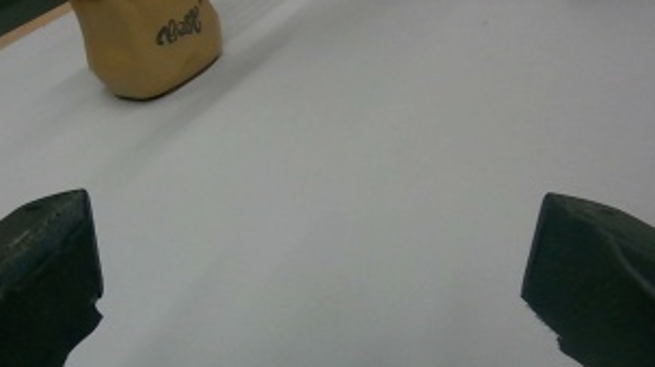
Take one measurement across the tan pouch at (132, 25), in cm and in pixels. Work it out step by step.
Physical size ≈ 7.3 cm
Edge pixels: (86, 42), (206, 0)
Size in the image = √((206 - 86)² + (42 - 0)²) = 127 px
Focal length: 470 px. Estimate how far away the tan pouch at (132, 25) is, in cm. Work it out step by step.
Distance from the camera = focal length × physical size / size in the image = 470 × 7.3 / 127 = 27.0 cm
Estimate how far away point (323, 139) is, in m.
0.227
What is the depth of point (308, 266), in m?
0.174
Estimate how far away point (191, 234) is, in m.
0.197
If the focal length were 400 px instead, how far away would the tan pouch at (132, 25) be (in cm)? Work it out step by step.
Distance from the camera = focal length × physical size / size in the image = 400 × 7.3 / 127 = 23.0 cm
